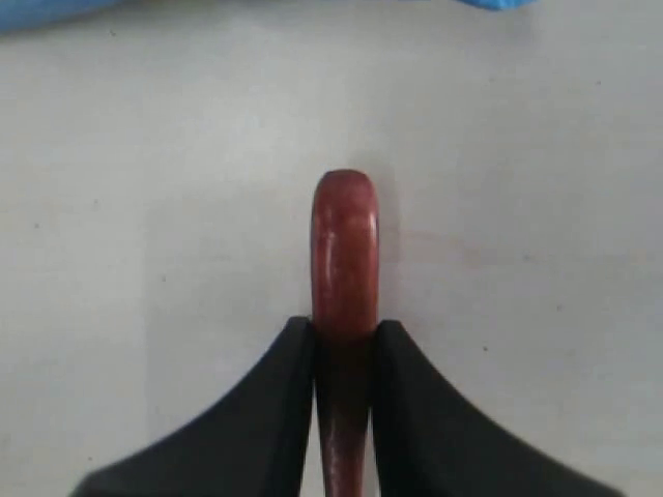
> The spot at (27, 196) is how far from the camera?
134 mm
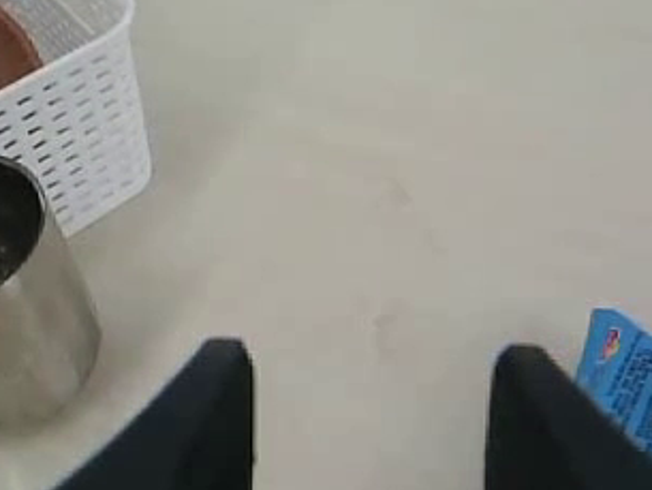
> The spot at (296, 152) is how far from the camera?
443 mm
